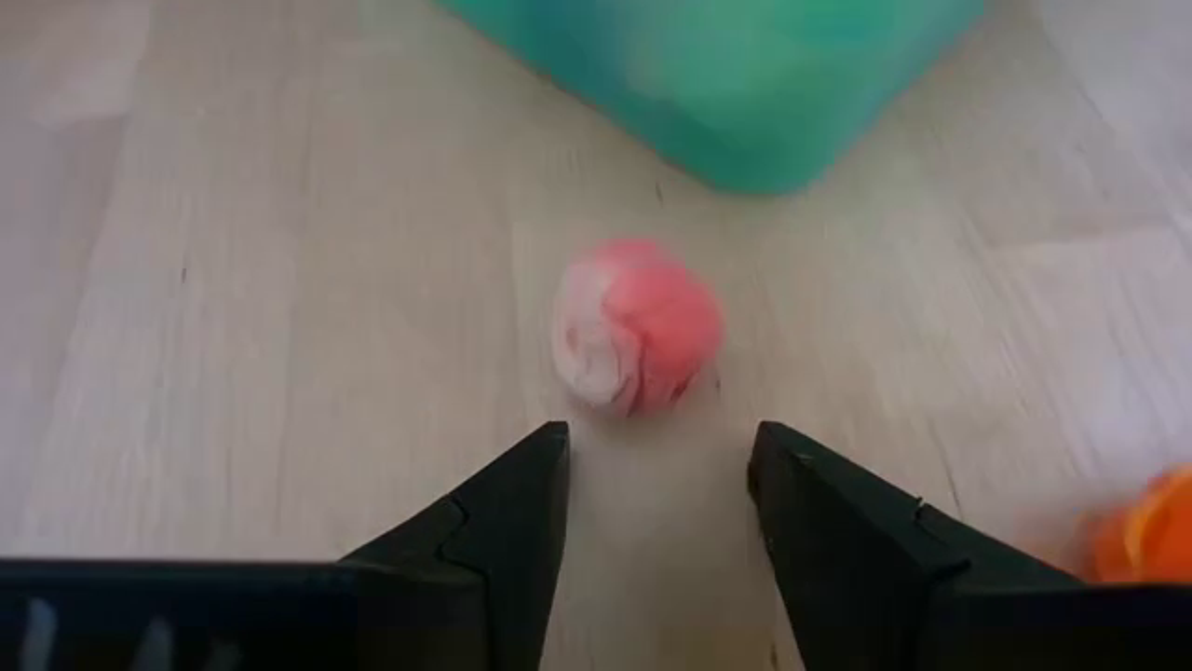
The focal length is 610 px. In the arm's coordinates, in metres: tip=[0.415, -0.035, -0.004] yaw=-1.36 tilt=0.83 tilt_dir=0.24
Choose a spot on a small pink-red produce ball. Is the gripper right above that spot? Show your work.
Small pink-red produce ball: at (636, 327)
Spot straight below the gripper: (657, 449)
Error right in the image ≈ -0.003 m
Error up in the image ≈ 0.013 m
Image right, in the arm's axes = (cos(yaw), sin(yaw)) = (cos(-1.36), sin(-1.36)) = (0.209, -0.978)
Image up, in the arm's axes = (-sin(yaw), cos(yaw)) = (0.978, 0.209)
Move = error right · image right + error up · image up = -0.003 · (0.209, -0.978) + 0.013 · (0.978, 0.209) = (0.012, 0.006) m
New position = tip + move = (0.415, -0.035) + (0.012, 0.006) = (0.427, -0.029) m
Length of the move = √(0.012² + 0.006²) = 0.013 m
Lined up (within 0.02 m)? 0.013 < 0.02, so yes
